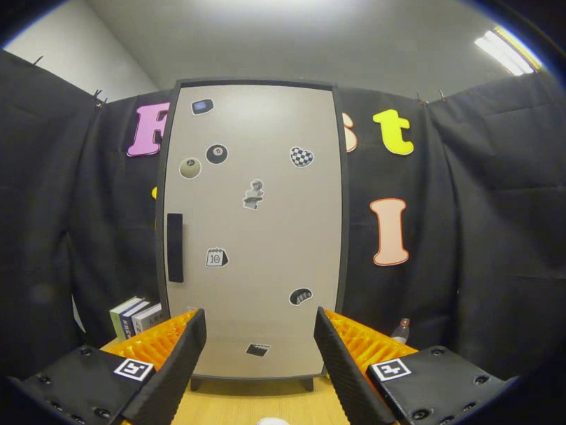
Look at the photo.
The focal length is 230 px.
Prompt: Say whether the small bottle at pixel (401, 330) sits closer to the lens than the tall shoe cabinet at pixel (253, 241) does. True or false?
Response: False.

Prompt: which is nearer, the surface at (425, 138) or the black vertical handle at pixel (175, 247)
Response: The black vertical handle at pixel (175, 247).

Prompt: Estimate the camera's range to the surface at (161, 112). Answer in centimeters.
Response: 91.4 cm.

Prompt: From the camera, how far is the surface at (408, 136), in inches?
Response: 38.1 in.

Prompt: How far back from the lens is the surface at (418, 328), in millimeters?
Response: 797 mm.

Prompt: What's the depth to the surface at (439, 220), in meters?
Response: 0.855 m.

